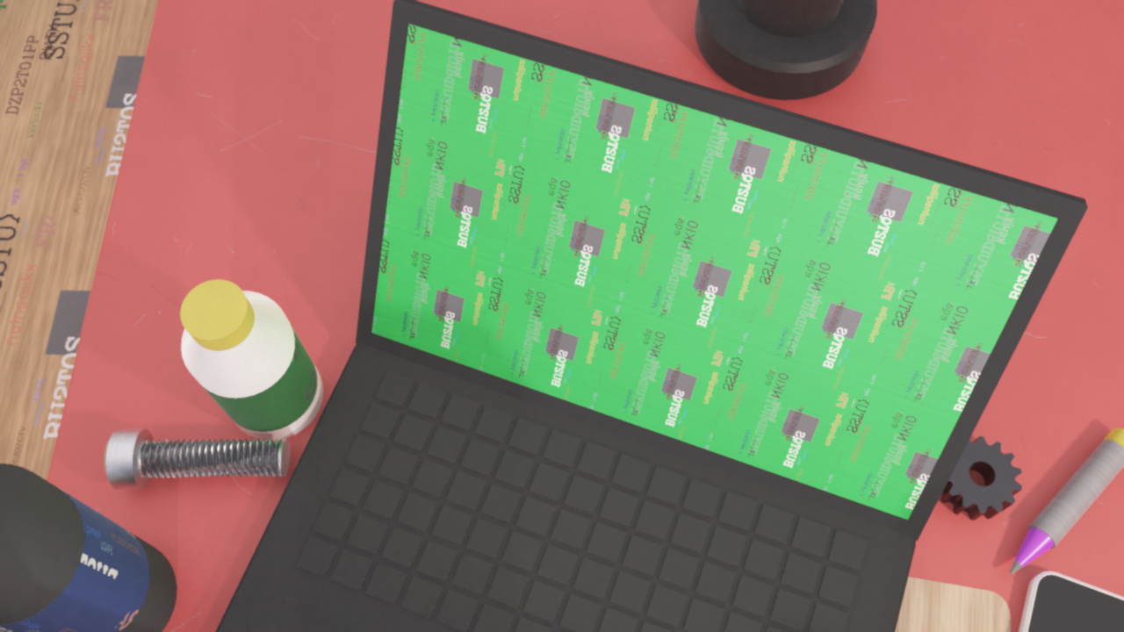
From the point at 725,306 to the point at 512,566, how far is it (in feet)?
0.55

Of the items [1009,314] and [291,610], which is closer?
[1009,314]

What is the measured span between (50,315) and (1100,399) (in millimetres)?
1235

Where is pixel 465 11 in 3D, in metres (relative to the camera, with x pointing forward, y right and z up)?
(0.702, -0.062, 0.196)

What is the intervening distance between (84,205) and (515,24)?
0.97 metres

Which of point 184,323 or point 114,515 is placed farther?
point 114,515

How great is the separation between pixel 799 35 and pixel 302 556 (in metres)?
0.41

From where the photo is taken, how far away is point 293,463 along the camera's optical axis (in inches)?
22.81

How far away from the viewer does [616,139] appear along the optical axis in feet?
1.61

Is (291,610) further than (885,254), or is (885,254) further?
(291,610)

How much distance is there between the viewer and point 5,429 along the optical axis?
1325 mm

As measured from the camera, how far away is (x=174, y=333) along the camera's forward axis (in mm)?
611

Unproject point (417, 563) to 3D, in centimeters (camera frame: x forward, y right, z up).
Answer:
(54.3, -7.2, -12.3)

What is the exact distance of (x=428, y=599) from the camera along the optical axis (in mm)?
535

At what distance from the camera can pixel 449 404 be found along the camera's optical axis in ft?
1.89

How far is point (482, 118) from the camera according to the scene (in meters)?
0.51

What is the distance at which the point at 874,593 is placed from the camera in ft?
1.76
